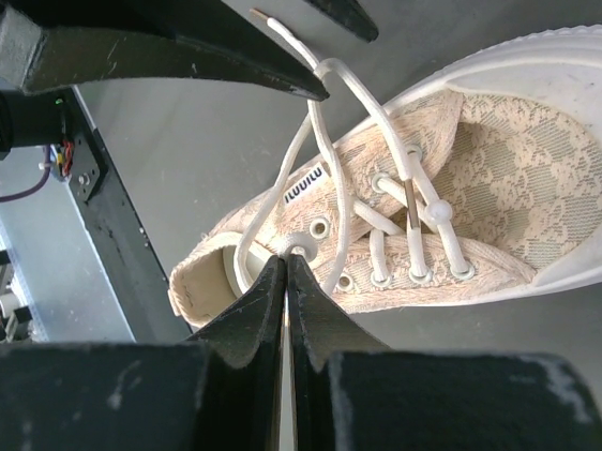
Would shifting the gripper to the left, as the camera sees it, shrink its sideways misalignment with the shoe?
=> no
To put the shoe at the image centre by sliding the object itself, should it move left or right?
=> left
